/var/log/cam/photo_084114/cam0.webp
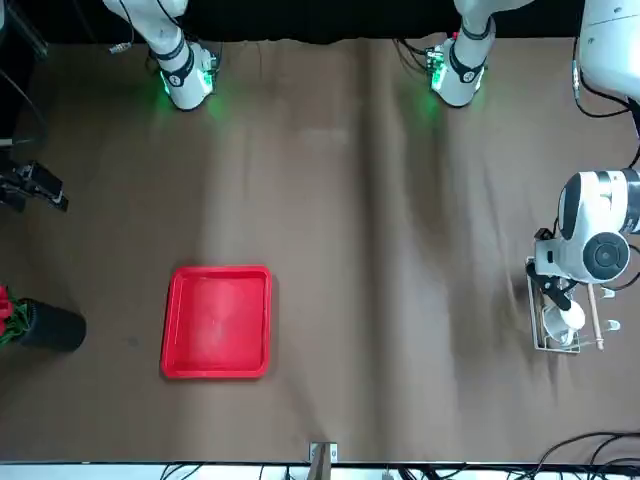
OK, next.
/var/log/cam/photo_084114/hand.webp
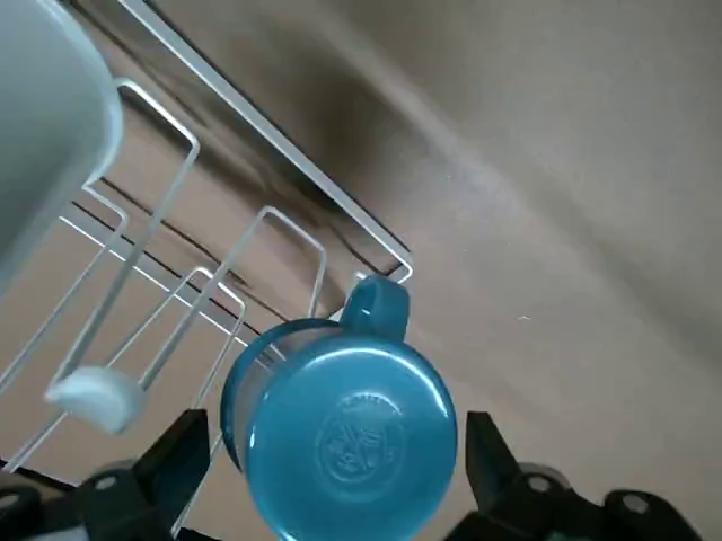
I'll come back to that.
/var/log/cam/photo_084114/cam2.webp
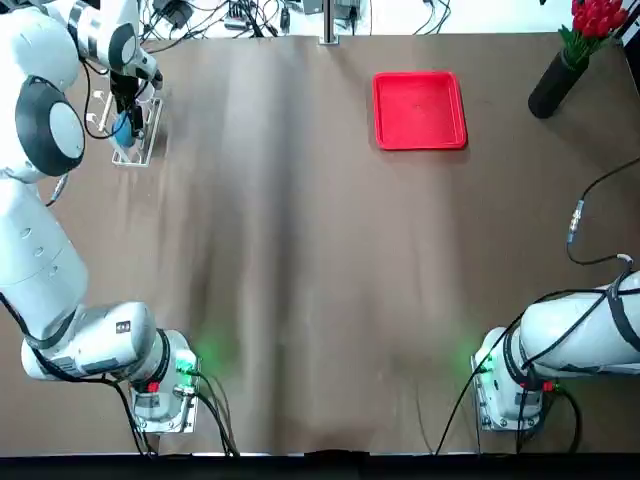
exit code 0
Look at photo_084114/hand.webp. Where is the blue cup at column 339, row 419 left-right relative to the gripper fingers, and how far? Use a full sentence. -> The arm's lateral step to align the jaws with the blue cup at column 339, row 419 is 0.2 cm right.
